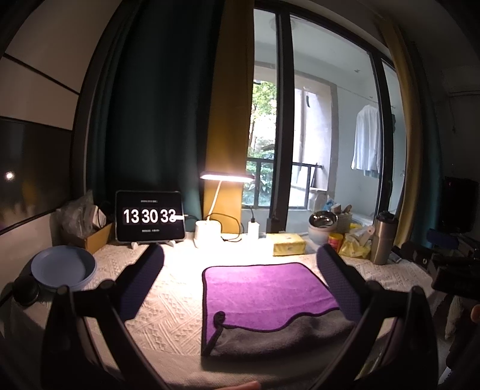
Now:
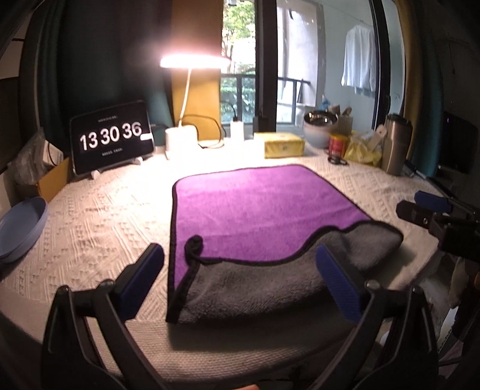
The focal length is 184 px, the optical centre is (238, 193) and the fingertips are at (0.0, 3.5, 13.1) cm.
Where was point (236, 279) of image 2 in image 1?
[244, 337]
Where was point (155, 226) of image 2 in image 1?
[191, 301]
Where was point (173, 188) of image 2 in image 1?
[202, 274]
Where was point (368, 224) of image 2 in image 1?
[339, 310]
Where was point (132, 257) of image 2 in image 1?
[176, 319]
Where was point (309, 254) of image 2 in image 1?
[289, 327]
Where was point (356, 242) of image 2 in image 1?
[325, 322]
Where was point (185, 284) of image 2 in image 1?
[215, 337]
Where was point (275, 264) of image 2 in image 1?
[268, 331]
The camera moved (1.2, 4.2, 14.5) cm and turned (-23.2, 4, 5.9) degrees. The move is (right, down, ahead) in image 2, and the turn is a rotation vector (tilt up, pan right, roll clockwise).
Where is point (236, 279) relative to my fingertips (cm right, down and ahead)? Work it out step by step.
Match in image 1: (244, 337)
Lens distortion: too large to triangulate
Estimated depth ~ 15.6 cm
Right of the camera ~ -0.2 cm
Down from the camera ~ 7.9 cm
From the fingertips = (right, down, depth) - fingertips = (-0.2, 7.9, 15.6) - (0.0, 3.5, 13.1) = (-0.2, 4.4, 2.5) cm
Between the fingers? no
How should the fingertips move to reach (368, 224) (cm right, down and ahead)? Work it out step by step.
Match in image 1: (339, 310)
Lens distortion: too large to triangulate
Estimated depth ~ 21.5 cm
Right of the camera ~ 18.9 cm
Down from the camera ~ 4.4 cm
From the fingertips = (right, down, depth) - fingertips = (18.9, 4.4, 21.5) - (0.0, 3.5, 13.1) = (18.9, 0.9, 8.4) cm
Between the fingers? no
